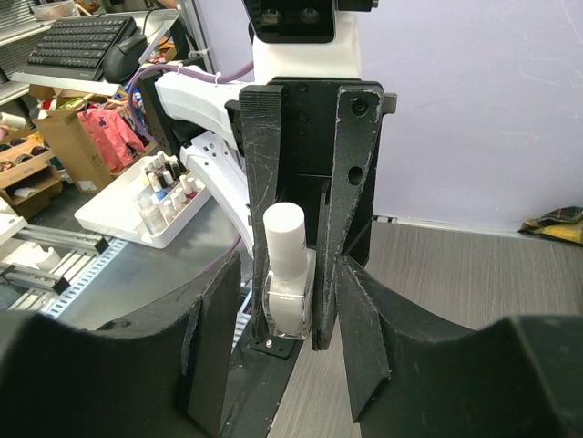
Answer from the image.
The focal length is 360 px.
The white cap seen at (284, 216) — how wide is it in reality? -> 0.015 metres
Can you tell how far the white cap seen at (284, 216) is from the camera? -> Roughly 0.138 metres from the viewpoint.
